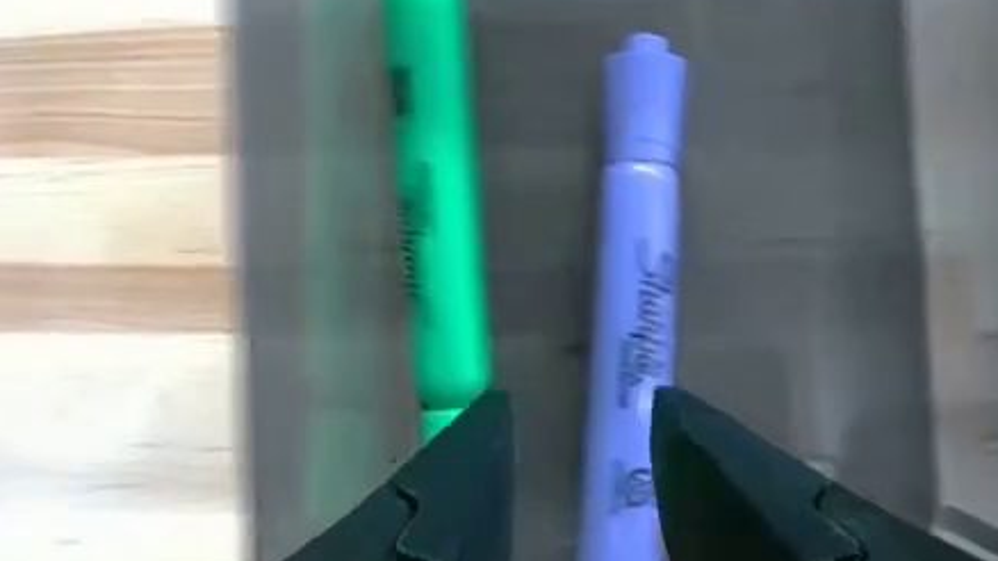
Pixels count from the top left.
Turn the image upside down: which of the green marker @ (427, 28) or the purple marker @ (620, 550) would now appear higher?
the purple marker
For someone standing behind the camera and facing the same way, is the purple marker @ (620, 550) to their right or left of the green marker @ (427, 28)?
right
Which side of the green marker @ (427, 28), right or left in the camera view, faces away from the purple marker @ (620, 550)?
left
